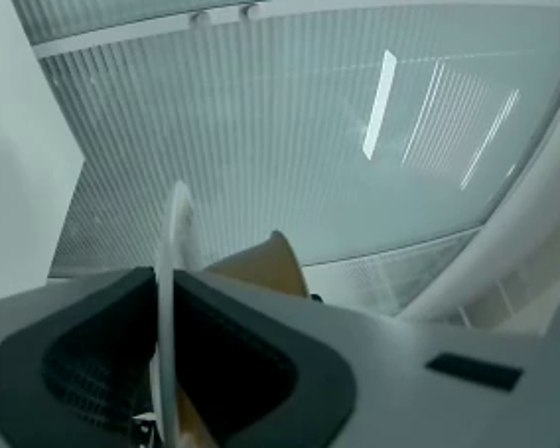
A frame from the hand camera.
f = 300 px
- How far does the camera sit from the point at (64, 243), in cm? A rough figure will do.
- About 99 centimeters
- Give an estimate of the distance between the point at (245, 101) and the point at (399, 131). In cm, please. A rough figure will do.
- About 49 centimeters
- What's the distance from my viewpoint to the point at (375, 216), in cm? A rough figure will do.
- About 125 centimeters
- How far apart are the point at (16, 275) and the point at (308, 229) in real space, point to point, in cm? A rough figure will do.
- About 99 centimeters
